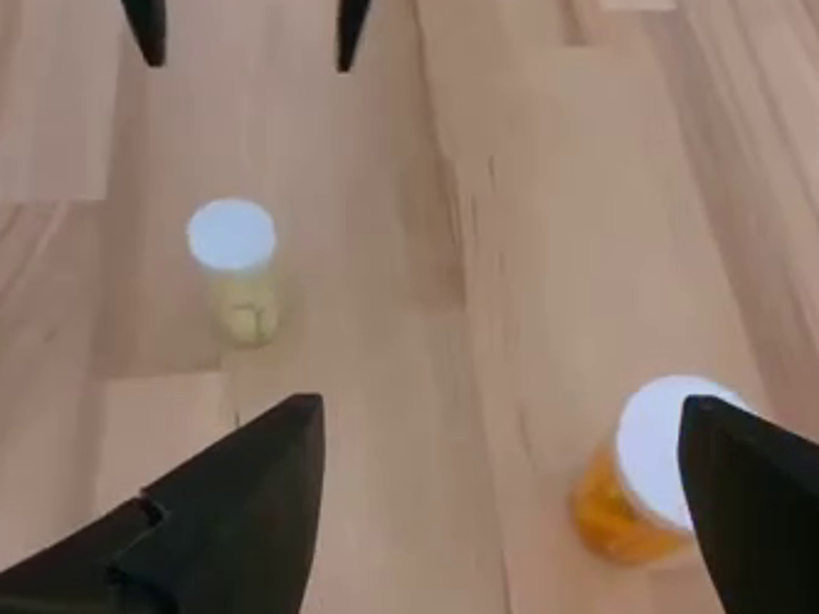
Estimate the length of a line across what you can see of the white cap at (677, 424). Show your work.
Real size ≈ 4.3 cm
Edges: (639, 511), (698, 378)
Size in the image = √((698 - 639)² + (511 - 378)²) = 145 px
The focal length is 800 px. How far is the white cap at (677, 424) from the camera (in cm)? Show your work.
Depth = focal length × real size / size in the image = 800 × 4.3 / 145 = 23.7 cm
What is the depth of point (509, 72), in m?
0.376
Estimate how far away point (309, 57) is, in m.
0.369
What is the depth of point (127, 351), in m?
0.291
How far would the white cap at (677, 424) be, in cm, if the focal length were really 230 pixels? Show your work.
Depth = focal length × real size / size in the image = 230 × 4.3 / 145 = 6.8 cm
